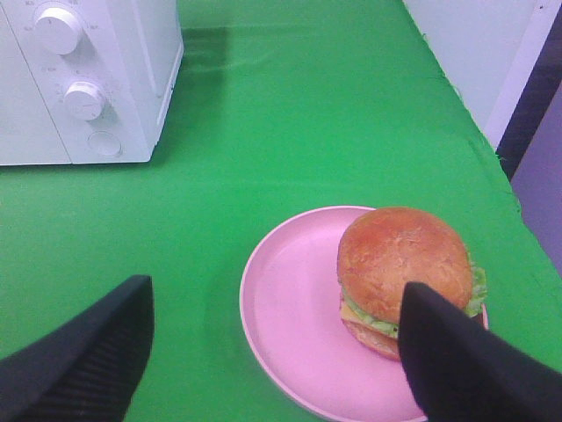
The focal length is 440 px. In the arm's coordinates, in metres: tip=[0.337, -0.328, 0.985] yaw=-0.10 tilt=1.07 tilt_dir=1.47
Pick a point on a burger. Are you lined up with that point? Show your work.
Burger: pixel (404, 268)
Spot straight below the gripper: below the image
Error right in the image ≈ 0.093 m
Error up in the image ≈ 0.112 m
Image right, in the arm's axes = (cos(yaw), sin(yaw)) = (cos(-0.10), sin(-0.10)) = (0.995, -0.100)
Image up, in the arm's axes = (-sin(yaw), cos(yaw)) = (0.100, 0.995)
Move = error right · image right + error up · image up = 0.093 · (0.995, -0.100) + 0.112 · (0.100, 0.995) = (0.104, 0.102) m
Target = tip + move = (0.337, -0.328) + (0.104, 0.102) = (0.441, -0.226) m
Length of the move = √(0.104² + 0.102²) = 0.146 m
Lined up (within 0.02 m)? 0.146 ≥ 0.02, so no
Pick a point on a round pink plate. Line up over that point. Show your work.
Round pink plate: pixel (290, 326)
Spot straight below the gripper: below the image
Error right in the image ≈ 0.014 m
Error up in the image ≈ 0.105 m
Image right, in the arm's axes = (cos(yaw), sin(yaw)) = (cos(-0.10), sin(-0.10)) = (0.995, -0.100)
Image up, in the arm's axes = (-sin(yaw), cos(yaw)) = (0.100, 0.995)
Move = error right · image right + error up · image up = 0.014 · (0.995, -0.100) + 0.105 · (0.100, 0.995) = (0.024, 0.103) m
Target = tip + move = (0.337, -0.328) + (0.024, 0.103) = (0.361, -0.225) m
Length of the move = √(0.024² + 0.103²) = 0.106 m
Lined up before the move (within 0.02 m)? 0.106 ≥ 0.02, so no
